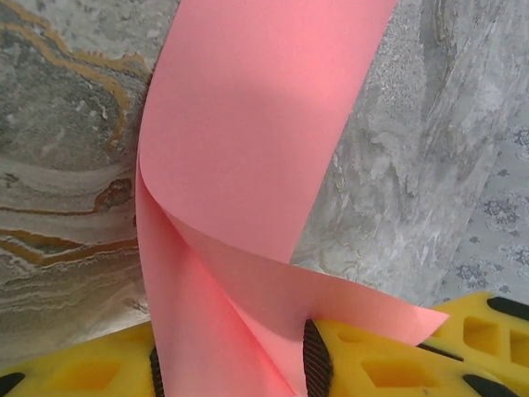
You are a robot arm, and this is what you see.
[INFO] fingertip-to-salmon-pink paper sheet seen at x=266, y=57 displacement: right 1 cm, up 6 cm and forward 4 cm
